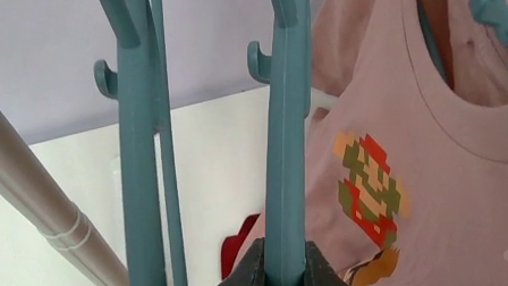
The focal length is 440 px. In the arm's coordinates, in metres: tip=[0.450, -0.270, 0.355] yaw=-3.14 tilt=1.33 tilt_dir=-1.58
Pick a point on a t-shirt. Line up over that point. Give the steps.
T-shirt: pixel (463, 205)
Spot straight below the gripper: (288, 253)
Error right in the picture ≈ 0.085 m
Error up in the picture ≈ 0.041 m
Picture right, in the arm's axes = (cos(yaw), sin(yaw)) = (cos(-3.14), sin(-3.14)) = (-1.000, -0.002)
Picture up, in the arm's axes = (-sin(yaw), cos(yaw)) = (0.002, -1.000)
Move = error right × picture right + error up × picture up = 0.085 × (-1.000, -0.002) + 0.041 × (0.002, -1.000) = (-0.085, -0.041) m
New position = tip + move = (0.450, -0.270) + (-0.085, -0.041) = (0.365, -0.311) m
Distance to move = √((-0.085)² + (-0.041)²) = 0.094 m
Lined up already (within 0.02 m)? 0.094 ≥ 0.02, so no
